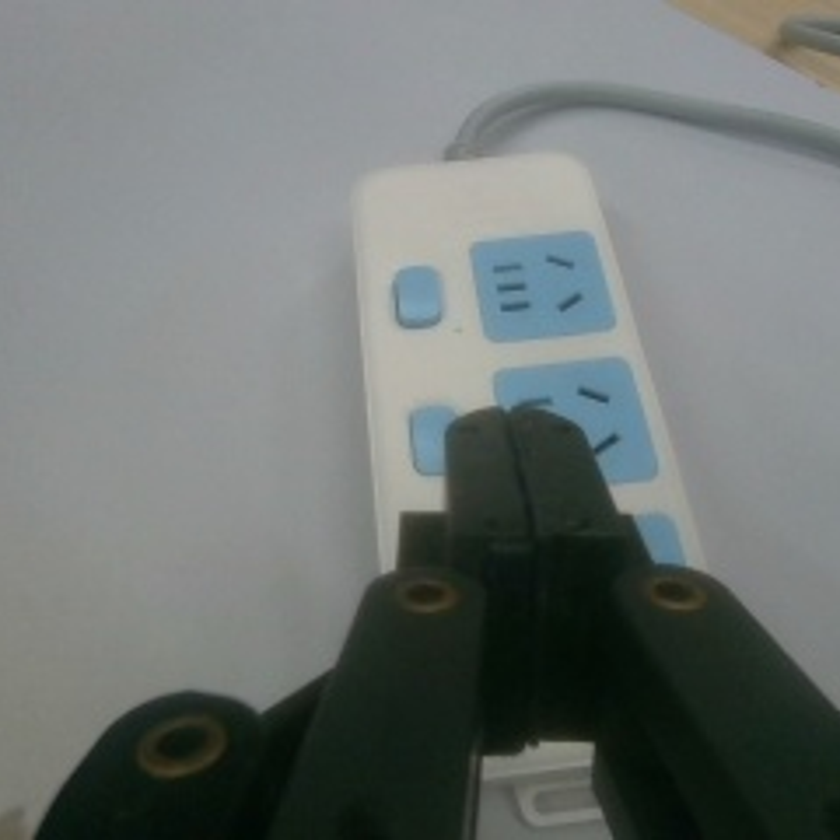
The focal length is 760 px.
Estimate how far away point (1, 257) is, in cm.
24.9
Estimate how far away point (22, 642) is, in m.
0.189
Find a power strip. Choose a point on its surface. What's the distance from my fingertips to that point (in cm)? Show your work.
Where the fingertips would meet: pixel (500, 464), depth ≈ 11.2 cm
Power strip: pixel (495, 313), depth ≈ 19.8 cm
Ahead = object depth - fingertip depth = 19.8 - 11.2 = 8.6 cm
Right of the fingertips ≈ 0.6 cm
Down from the fingertips ≈ -3.4 cm
Distance = √(ahead² + right² + down²) = √(8.6² + 0.6² + (-3.4)²) = 9.3 cm
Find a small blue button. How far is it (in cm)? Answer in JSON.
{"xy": [418, 281], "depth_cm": 20.3}
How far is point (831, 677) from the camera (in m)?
0.182
